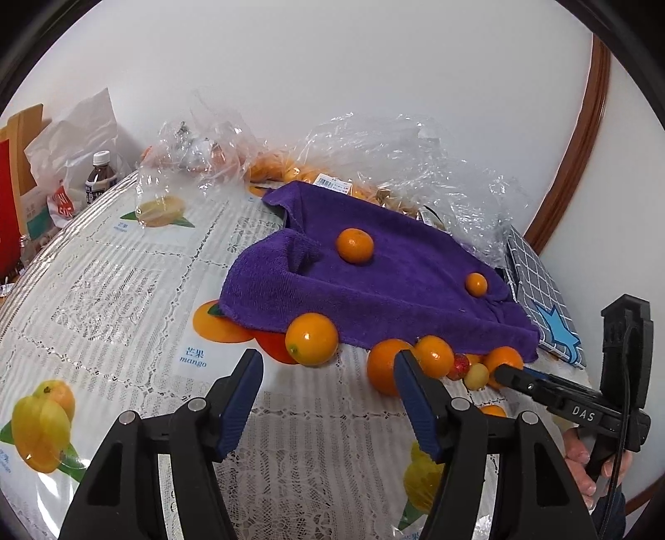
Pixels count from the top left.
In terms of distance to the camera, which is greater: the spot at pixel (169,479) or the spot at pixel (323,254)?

The spot at pixel (323,254), I'd say.

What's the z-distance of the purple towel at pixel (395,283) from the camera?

10.8 inches, roughly.

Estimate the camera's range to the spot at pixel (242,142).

12.3 inches or so.

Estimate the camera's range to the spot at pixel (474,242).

About 15.6 inches.

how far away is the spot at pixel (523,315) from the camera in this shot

Estimated at 11.0 inches.

